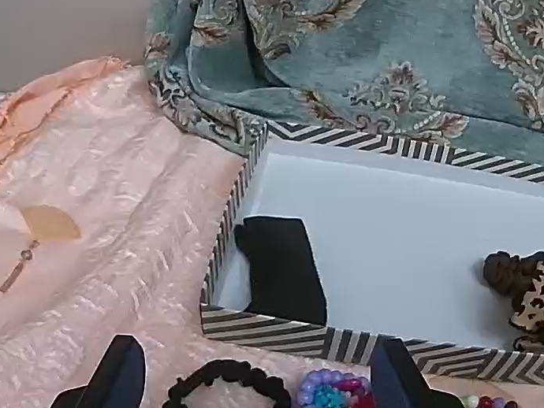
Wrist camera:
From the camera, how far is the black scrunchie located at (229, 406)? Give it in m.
Somewhere near 0.274 m.
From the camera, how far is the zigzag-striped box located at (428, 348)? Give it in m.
Somewhere near 0.270 m.
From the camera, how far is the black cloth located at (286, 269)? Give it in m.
Somewhere near 0.323 m.
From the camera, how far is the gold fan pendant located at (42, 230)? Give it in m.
Somewhere near 0.394 m.
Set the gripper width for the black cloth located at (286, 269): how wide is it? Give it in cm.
Close to 4.7 cm.
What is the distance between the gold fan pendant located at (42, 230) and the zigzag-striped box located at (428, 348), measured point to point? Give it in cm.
They're about 32.0 cm apart.
